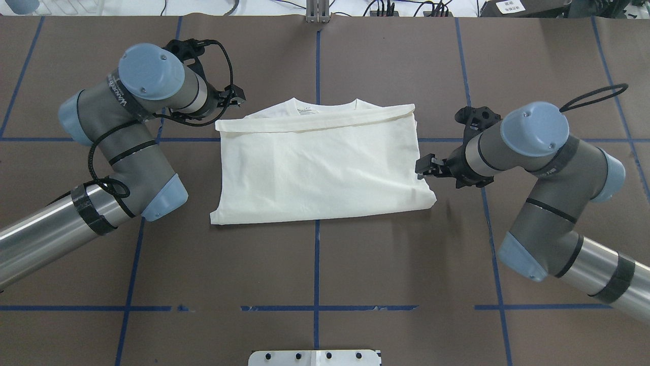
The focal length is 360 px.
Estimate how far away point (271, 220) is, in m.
0.81
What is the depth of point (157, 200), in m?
0.54
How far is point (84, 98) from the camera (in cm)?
51.1
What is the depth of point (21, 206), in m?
0.82
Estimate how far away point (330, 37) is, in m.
1.02
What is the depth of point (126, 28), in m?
1.02
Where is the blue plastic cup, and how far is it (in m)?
(19, 7), 1.077 m
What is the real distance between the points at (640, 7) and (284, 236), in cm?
140.5
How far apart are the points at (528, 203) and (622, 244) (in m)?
0.46
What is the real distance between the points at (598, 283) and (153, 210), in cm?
66.2
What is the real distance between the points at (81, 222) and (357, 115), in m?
0.63
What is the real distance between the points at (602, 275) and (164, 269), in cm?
80.3
